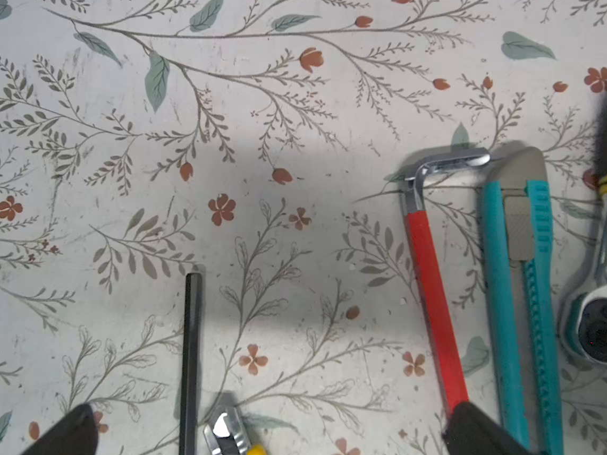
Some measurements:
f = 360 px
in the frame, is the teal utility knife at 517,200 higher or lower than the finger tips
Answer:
Higher.
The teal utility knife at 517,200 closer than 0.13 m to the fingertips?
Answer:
Nope.
